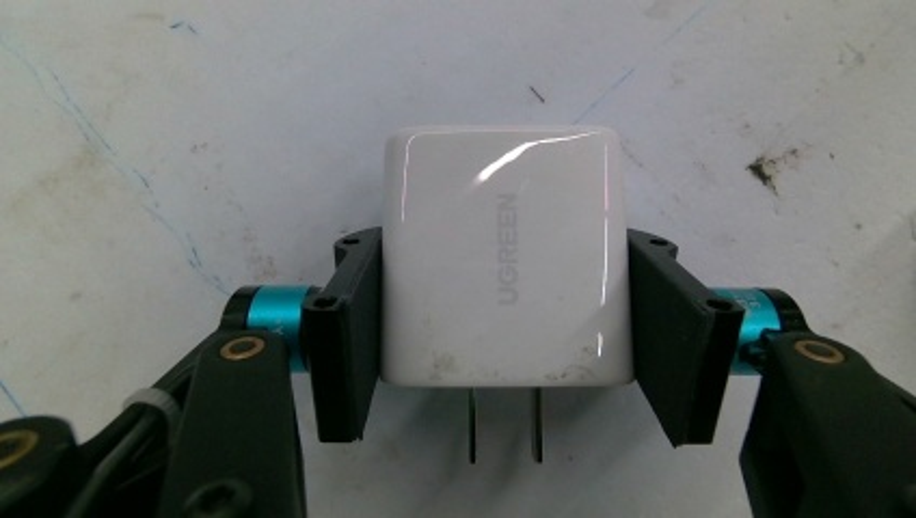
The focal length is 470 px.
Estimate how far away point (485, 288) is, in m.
0.07
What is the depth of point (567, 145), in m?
0.08
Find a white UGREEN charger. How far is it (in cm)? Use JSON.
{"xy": [506, 290], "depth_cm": 7.4}
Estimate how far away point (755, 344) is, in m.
0.07
